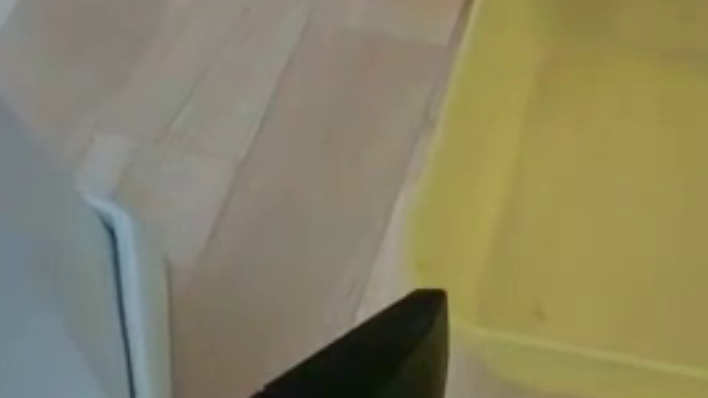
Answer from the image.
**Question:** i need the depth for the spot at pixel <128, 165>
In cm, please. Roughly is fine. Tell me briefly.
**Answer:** About 27 centimetres.

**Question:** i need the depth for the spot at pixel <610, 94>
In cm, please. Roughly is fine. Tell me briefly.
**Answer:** About 25 centimetres.

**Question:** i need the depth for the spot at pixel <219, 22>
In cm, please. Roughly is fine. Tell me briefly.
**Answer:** About 29 centimetres.

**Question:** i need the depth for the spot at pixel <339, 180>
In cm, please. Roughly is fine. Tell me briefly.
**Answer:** About 25 centimetres.

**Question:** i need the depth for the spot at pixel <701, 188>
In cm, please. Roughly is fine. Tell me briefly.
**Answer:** About 23 centimetres.

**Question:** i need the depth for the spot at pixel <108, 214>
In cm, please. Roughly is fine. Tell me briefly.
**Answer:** About 23 centimetres.

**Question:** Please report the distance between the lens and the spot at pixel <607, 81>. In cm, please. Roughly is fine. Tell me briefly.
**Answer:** Depth: 25 centimetres.

